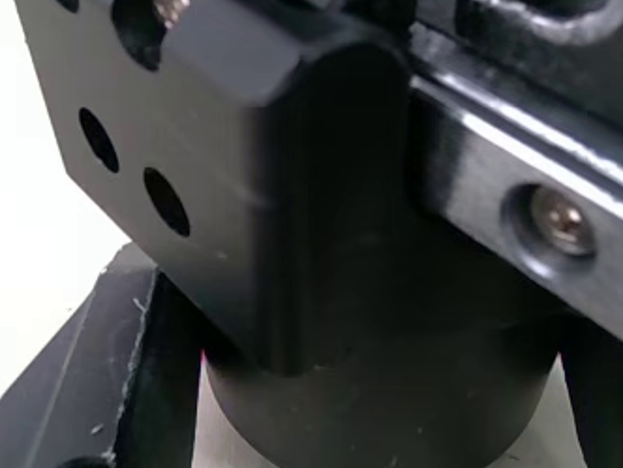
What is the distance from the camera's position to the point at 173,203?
6.0 cm

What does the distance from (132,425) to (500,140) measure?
0.118 feet

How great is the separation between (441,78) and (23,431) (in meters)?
0.043

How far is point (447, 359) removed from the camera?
72mm

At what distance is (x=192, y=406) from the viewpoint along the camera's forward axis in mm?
78

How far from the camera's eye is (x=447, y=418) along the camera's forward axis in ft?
0.257

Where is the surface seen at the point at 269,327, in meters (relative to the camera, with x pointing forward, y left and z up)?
(0.055, 0.003, -0.007)

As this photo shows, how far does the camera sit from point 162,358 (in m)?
0.068

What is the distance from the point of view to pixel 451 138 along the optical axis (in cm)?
5.0

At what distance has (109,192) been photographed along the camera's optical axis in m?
0.065

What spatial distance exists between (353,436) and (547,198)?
0.131 feet

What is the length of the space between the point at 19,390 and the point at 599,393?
5.7 centimetres

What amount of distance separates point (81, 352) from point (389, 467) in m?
0.036

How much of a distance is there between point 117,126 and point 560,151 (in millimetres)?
34

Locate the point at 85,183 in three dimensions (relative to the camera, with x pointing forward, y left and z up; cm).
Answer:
(6.9, 2.1, 0.5)

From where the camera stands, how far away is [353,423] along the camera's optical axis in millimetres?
78

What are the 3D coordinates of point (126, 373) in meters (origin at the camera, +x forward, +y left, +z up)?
(0.062, 0.015, -0.012)

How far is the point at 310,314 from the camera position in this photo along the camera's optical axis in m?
0.054
